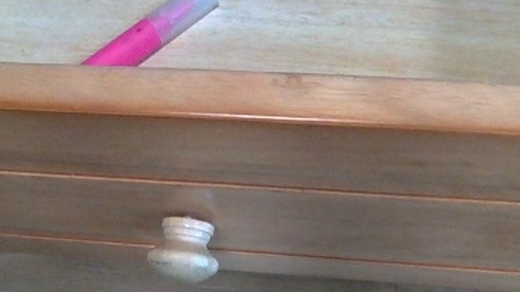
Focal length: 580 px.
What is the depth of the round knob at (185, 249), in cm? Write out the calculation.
Actual size ≈ 2.1 cm
Endpoints: (178, 280), (194, 218)
Size in pixels = √((194 − 178)² + (280 − 218)²) = 64 px
Distance from the camera = focal length × actual size ÷ size in pixels = 580 × 2.1 ÷ 64 = 19.0 cm
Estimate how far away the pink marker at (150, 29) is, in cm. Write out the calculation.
Actual size ≈ 1.6 cm
Endpoints: (143, 19), (163, 46)
Size in pixels = √((163 − 143)² + (46 − 19)²) = 34 px
Distance from the camera = focal length × actual size ÷ size in pixels = 580 × 1.6 ÷ 34 = 27.3 cm
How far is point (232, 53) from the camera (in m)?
0.270
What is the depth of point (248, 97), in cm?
13.4
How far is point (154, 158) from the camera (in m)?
0.158
